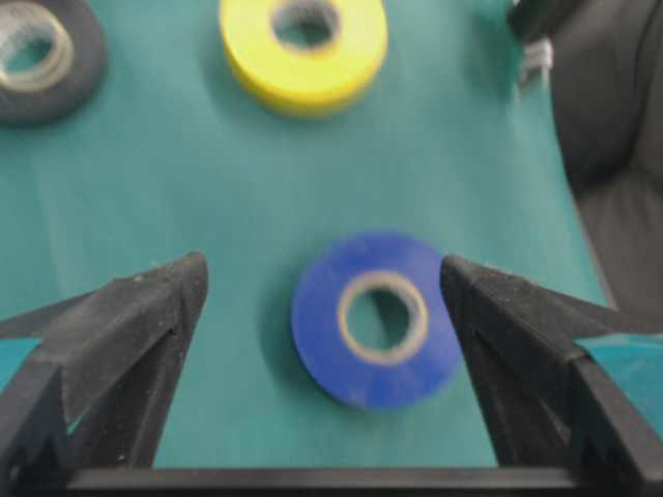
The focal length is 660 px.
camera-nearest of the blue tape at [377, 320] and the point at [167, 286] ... The point at [167, 286]
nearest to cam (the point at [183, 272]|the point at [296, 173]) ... The point at [183, 272]
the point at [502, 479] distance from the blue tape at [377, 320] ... 8.2 inches
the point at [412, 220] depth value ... 12.1 inches
